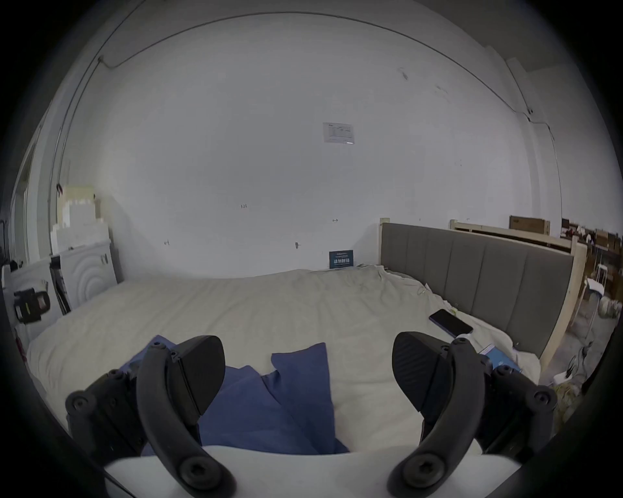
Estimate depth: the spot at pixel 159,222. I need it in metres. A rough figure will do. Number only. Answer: 1.06
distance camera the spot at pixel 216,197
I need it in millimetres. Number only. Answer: 1104
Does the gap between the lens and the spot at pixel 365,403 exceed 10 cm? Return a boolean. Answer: True
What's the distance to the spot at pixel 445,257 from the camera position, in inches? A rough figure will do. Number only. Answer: 24
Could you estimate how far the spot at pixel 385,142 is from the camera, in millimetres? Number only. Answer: 1189
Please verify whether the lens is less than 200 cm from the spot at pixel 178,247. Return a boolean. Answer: True
